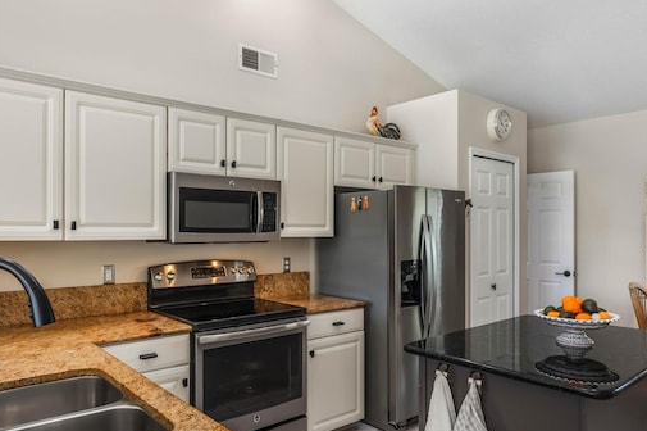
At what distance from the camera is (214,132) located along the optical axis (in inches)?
114

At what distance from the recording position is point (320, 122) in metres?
3.90

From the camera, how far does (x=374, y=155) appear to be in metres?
3.82

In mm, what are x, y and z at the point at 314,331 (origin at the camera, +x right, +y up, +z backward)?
(-60, -743, -3037)

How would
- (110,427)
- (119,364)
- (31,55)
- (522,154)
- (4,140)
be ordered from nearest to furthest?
(110,427) → (119,364) → (4,140) → (31,55) → (522,154)

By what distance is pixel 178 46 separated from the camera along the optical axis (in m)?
3.14

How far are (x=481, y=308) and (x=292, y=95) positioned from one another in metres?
2.34

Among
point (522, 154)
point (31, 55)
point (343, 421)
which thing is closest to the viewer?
point (31, 55)

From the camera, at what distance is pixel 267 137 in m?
3.15

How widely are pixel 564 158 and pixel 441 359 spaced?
4.16m

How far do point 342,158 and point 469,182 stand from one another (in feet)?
3.80

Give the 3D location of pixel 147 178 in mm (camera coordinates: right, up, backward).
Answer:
(-970, 201, -2601)

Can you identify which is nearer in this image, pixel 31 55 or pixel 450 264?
pixel 31 55

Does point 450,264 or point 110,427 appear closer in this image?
point 110,427

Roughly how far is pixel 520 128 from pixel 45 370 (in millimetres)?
4365

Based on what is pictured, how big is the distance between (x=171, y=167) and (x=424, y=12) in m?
2.42

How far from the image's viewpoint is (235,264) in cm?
325

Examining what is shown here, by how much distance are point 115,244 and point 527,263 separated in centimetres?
403

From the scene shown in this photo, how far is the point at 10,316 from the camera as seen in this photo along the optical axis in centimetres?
240

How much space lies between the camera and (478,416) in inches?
73.0

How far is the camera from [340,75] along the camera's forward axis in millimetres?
4067

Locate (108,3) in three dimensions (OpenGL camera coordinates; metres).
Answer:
(-1.29, 1.27, -2.84)

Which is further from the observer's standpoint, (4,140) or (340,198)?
(340,198)
